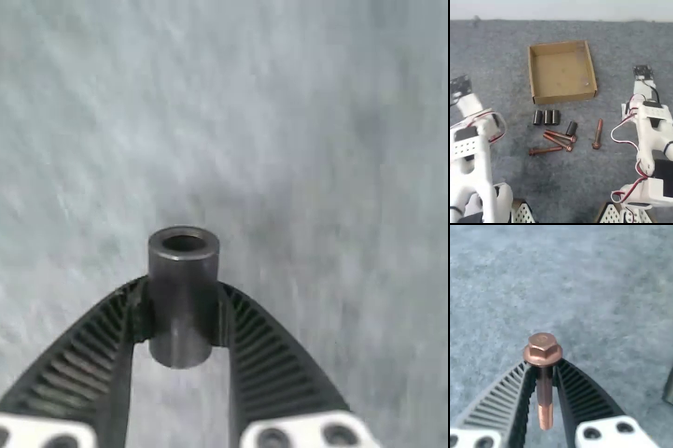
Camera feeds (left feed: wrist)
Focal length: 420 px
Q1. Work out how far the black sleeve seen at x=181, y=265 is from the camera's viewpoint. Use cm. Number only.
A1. 10.7

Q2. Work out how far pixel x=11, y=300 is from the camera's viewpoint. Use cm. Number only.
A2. 16.7

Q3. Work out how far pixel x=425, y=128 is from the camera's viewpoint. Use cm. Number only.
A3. 19.3

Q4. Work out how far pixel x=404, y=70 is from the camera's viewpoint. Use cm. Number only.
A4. 18.8

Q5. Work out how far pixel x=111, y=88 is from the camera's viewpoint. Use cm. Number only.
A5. 16.9

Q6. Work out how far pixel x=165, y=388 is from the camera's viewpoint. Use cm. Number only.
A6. 17.0

